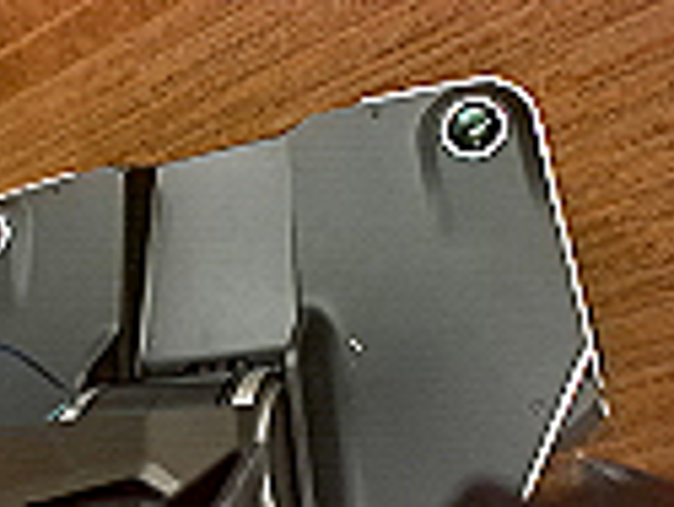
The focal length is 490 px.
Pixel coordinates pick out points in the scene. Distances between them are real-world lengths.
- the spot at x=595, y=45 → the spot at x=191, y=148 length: 23.6 in
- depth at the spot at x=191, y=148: 30.8 in
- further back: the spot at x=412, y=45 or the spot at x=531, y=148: the spot at x=412, y=45
